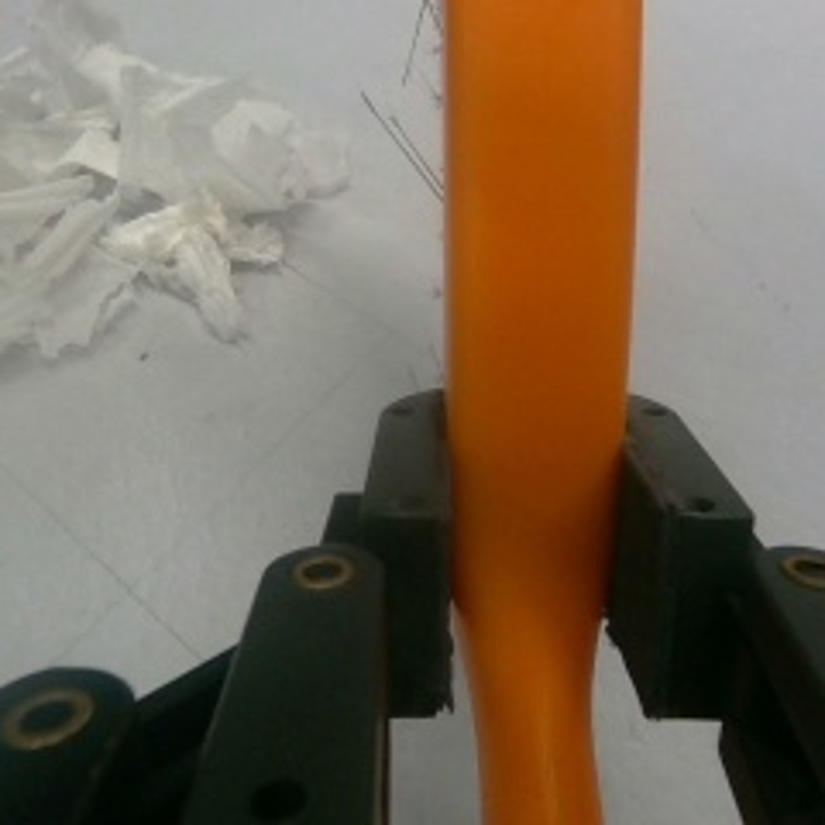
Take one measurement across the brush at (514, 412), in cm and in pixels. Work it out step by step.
Real span ≈ 2.1 cm
Opposite edges: (448, 412), (623, 412)
Span in the image = 623 - 448 = 175 px
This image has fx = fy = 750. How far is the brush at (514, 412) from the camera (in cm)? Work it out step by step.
Distance = focal length × real span / span in the image = 750 × 2.1 / 175 = 9.0 cm
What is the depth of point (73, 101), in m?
0.266
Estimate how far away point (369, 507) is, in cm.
7.7
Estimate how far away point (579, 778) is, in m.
0.096
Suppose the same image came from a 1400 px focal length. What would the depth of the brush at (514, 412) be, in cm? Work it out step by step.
Distance = focal length × real span / span in the image = 1400 × 2.1 / 175 = 16.8 cm
